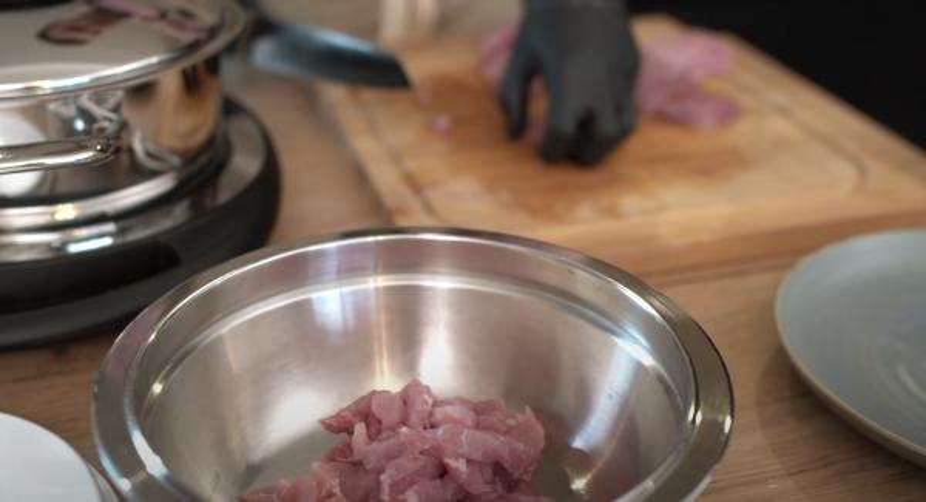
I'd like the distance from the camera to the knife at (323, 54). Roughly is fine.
1093 mm
